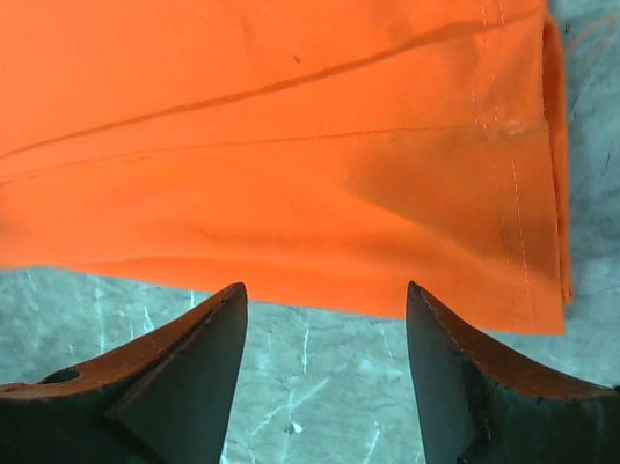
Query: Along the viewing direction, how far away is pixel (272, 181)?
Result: Roughly 206 mm
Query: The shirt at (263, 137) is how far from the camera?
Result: Roughly 199 mm
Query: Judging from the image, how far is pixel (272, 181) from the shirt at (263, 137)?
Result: Roughly 20 mm
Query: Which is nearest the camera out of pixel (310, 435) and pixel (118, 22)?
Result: Pixel (118, 22)
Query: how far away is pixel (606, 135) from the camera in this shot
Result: Roughly 139 mm
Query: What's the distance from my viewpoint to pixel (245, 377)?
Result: Roughly 280 mm
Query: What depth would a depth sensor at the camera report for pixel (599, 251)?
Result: Roughly 154 mm
